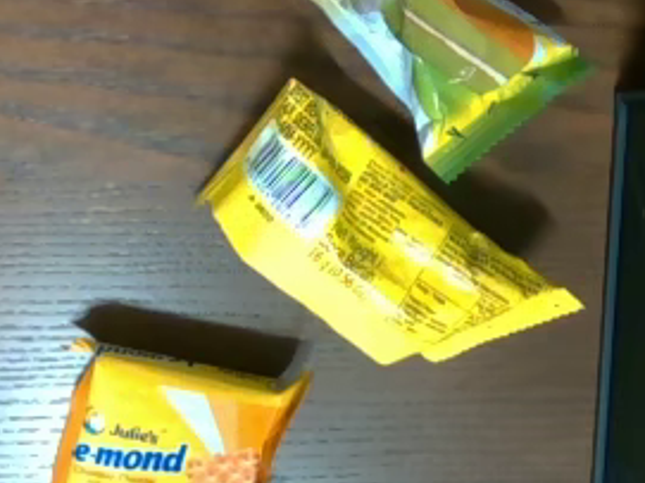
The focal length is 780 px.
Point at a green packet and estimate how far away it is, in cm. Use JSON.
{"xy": [474, 65], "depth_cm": 21.3}
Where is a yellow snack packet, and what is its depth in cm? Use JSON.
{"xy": [336, 224], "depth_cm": 21.9}
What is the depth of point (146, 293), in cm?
24.9
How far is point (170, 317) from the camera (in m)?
0.251
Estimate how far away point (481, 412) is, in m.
0.268
